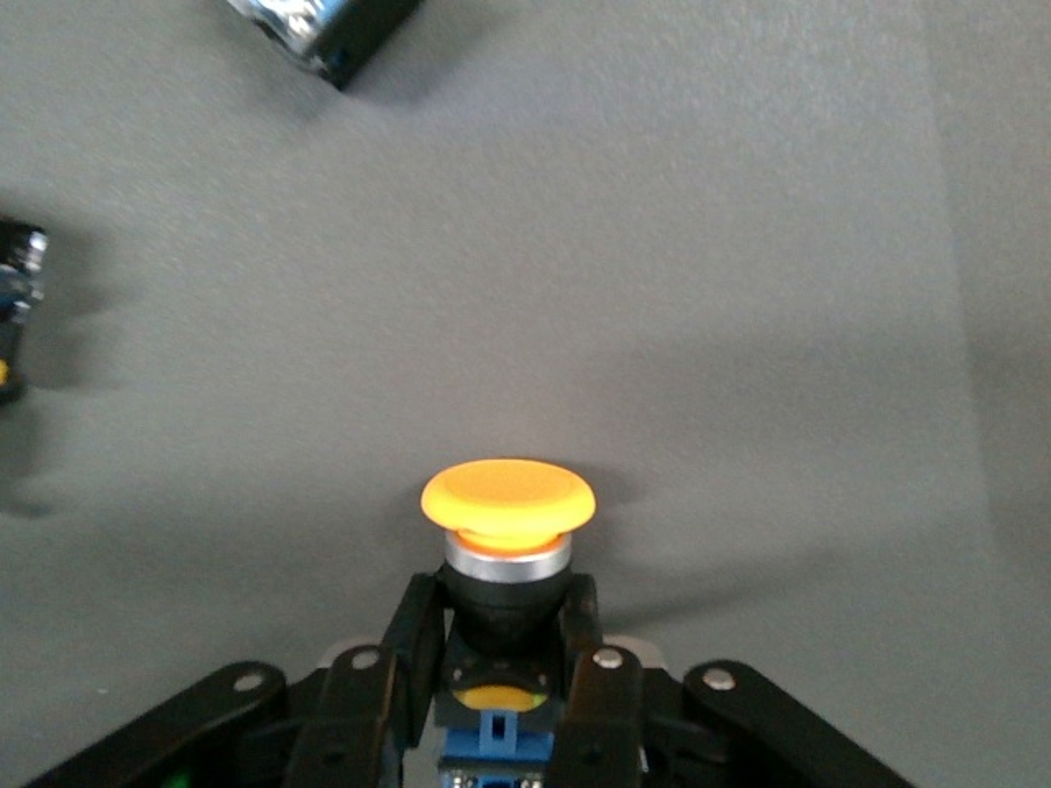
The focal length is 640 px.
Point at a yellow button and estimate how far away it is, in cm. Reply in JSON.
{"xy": [509, 508], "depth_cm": 13.7}
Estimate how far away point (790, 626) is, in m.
0.176
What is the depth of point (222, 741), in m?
0.099
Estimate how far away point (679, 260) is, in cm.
15.7
